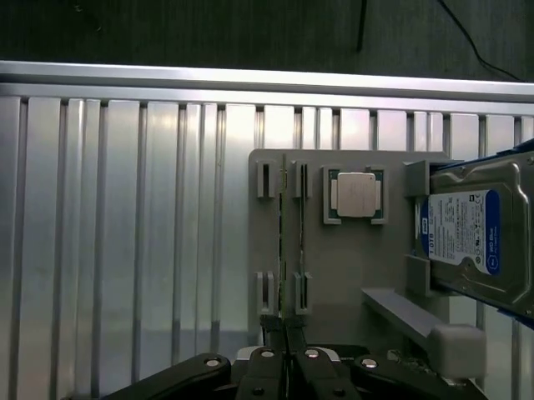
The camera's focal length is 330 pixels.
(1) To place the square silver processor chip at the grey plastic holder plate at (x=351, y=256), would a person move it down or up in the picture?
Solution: down
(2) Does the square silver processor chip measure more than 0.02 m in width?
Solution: yes
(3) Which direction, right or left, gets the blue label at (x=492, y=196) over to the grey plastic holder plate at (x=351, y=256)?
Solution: left
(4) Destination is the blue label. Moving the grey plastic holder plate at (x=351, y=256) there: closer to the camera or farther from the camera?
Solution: closer
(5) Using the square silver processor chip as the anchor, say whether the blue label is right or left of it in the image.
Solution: right
